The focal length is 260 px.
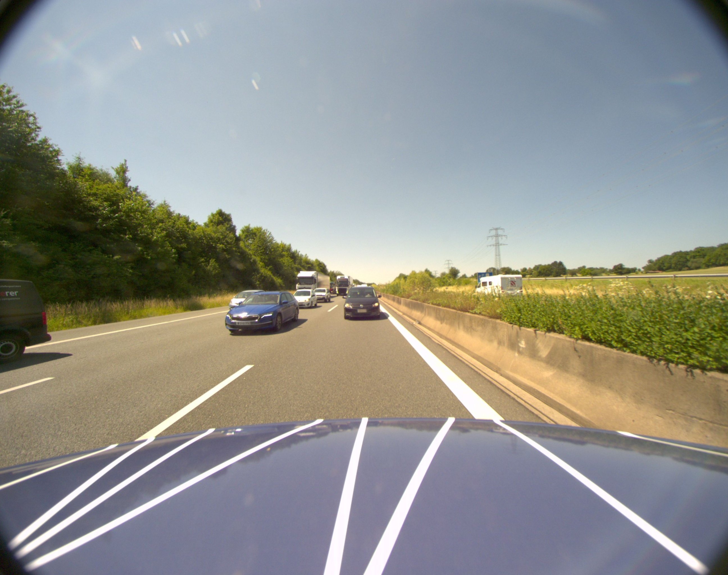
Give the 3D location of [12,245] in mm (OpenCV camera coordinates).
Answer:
(-16875, -2144, 12224)

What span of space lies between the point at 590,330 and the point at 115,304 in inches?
946

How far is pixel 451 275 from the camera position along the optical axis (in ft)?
240

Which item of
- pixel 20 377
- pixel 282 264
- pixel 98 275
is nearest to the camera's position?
pixel 20 377

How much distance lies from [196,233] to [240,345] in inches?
1305

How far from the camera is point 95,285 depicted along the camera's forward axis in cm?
1588

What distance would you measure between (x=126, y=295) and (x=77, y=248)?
4486 mm

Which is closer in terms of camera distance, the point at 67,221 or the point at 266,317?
the point at 266,317

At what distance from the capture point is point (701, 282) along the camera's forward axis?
20.1m

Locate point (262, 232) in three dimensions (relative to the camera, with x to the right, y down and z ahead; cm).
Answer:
(-2179, -1217, 5399)

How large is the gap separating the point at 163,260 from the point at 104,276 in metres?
4.67

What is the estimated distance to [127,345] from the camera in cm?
813

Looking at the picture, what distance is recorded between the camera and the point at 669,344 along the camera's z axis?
227cm

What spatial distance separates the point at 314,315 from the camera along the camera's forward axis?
15451 millimetres

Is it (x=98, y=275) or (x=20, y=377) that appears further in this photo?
(x=98, y=275)

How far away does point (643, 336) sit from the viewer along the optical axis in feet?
7.46

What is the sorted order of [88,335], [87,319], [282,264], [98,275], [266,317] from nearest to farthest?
[266,317] < [88,335] < [87,319] < [98,275] < [282,264]

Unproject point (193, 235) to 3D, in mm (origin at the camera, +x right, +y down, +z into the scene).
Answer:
(-20469, -6473, 30427)

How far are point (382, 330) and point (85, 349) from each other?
367 inches

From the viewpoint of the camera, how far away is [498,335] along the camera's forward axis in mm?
4677

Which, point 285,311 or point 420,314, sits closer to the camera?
point 285,311

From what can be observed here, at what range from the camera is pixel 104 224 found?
58.4ft

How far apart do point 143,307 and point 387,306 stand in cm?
1704
